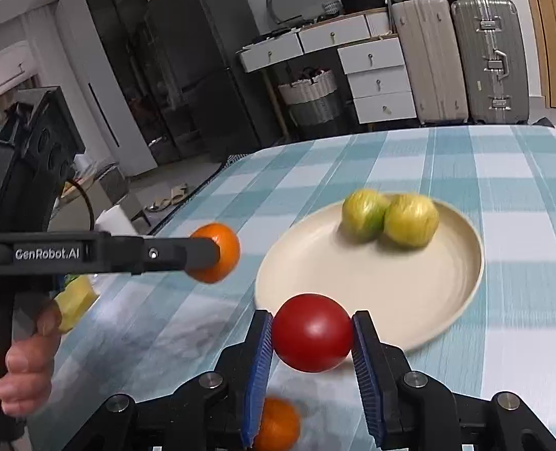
[request] What distance is the red tomato at (312, 333) from the camera at?
[reply] 104 mm
[request] If you stretched a string from pixel (160, 121) straight to pixel (122, 127), how long would it be?
[reply] 587 mm
[request] Compared with the bowl at (364, 283), is pixel (160, 122) farther from the camera? Return a boolean.
[reply] true
[request] Which has the larger distance to the camera, pixel (188, 146) or the plate at (399, 295)?
[reply] pixel (188, 146)
[request] whether pixel (404, 162) is farther from the viewer than pixel (122, 127)
Return a boolean.
[reply] false
